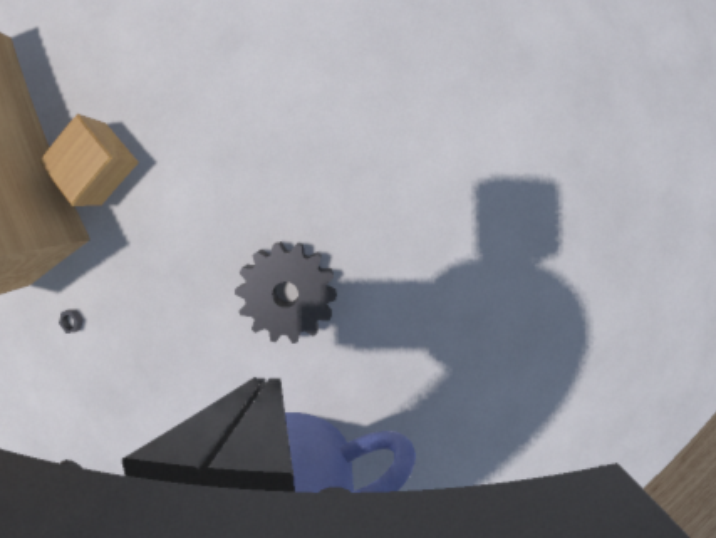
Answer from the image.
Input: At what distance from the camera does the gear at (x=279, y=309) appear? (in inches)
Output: 8.3 inches.
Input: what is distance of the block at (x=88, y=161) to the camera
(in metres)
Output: 0.178 metres.
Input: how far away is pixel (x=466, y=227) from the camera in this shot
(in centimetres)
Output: 22.5 centimetres.
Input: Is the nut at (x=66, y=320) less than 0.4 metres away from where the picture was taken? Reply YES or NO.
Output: YES.
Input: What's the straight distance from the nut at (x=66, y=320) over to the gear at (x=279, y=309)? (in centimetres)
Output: 13.4 centimetres.
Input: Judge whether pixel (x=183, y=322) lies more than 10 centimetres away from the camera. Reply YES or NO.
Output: YES.
